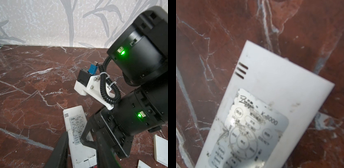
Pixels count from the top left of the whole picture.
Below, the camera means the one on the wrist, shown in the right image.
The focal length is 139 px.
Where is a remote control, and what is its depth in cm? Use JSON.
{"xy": [259, 113], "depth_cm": 8.0}
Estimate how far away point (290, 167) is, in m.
0.09
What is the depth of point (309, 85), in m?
0.07
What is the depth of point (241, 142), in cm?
8.8
